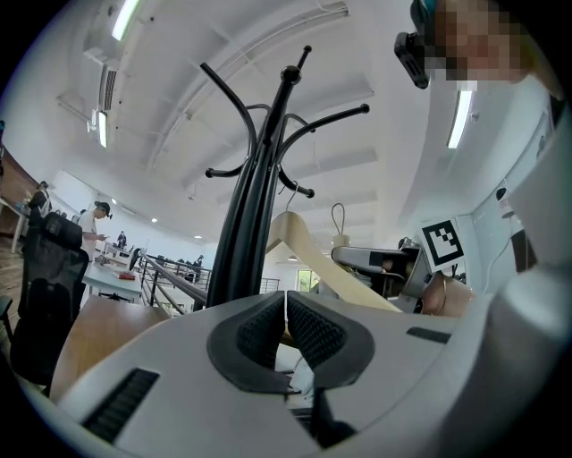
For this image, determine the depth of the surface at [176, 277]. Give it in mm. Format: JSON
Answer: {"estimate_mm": 918}
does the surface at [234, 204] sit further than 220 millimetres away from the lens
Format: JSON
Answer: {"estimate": false}
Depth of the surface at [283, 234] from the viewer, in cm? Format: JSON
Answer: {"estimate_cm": 20}
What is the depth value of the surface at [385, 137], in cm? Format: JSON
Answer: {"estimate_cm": 192}
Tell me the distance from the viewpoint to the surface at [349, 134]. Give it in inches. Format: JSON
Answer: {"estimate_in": 85}
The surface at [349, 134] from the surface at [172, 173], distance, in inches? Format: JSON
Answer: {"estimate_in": 180}
